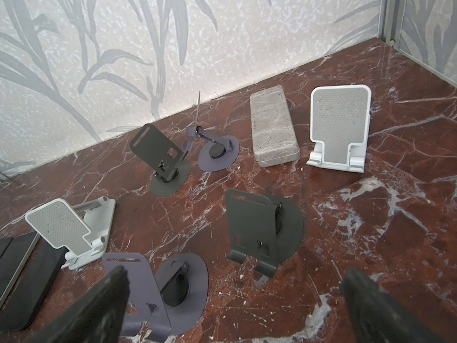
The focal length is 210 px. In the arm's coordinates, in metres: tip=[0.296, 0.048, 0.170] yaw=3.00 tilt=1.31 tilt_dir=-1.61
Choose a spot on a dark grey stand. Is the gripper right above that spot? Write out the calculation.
Dark grey stand: at (264, 219)
Where the gripper would land: (297, 342)
Offset right in the picture: about -0.005 m
Offset up in the picture: about 0.082 m
Picture right, in the arm's axes = (cos(yaw), sin(yaw)) = (cos(3.00), sin(3.00)) = (-0.990, 0.141)
Picture up, in the arm's axes = (-sin(yaw), cos(yaw)) = (-0.141, -0.990)
Move = offset right * picture right + offset up * picture up = -0.005 * (-0.990, 0.141) + 0.082 * (-0.141, -0.990) = (-0.007, -0.082) m
New position = tip + move = (0.296, 0.048) + (-0.007, -0.082) = (0.289, -0.034) m
Length of the move = sqrt((-0.007)^2 + (-0.082)^2) = 0.082 m
Lined up (within 0.02 m)? 0.082 >= 0.02, so no
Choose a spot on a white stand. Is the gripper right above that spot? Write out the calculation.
White stand: at (55, 219)
Where the gripper would land: (297, 342)
Offset right in the picture: about -0.309 m
Offset up in the picture: about 0.131 m
Picture right, in the arm's axes = (cos(yaw), sin(yaw)) = (cos(3.00), sin(3.00)) = (-0.990, 0.141)
Picture up, in the arm's axes = (-sin(yaw), cos(yaw)) = (-0.141, -0.990)
Move = offset right * picture right + offset up * picture up = -0.309 * (-0.990, 0.141) + 0.131 * (-0.141, -0.990) = (0.287, -0.173) m
New position = tip + move = (0.296, 0.048) + (0.287, -0.173) = (0.583, -0.125) m
Length of the move = sqrt(0.287^2 + (-0.173)^2) = 0.335 m
Lined up (within 0.02 m)? 0.335 >= 0.02, so no
